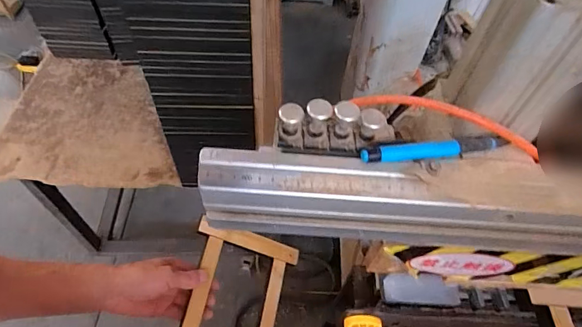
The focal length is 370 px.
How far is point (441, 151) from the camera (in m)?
0.29
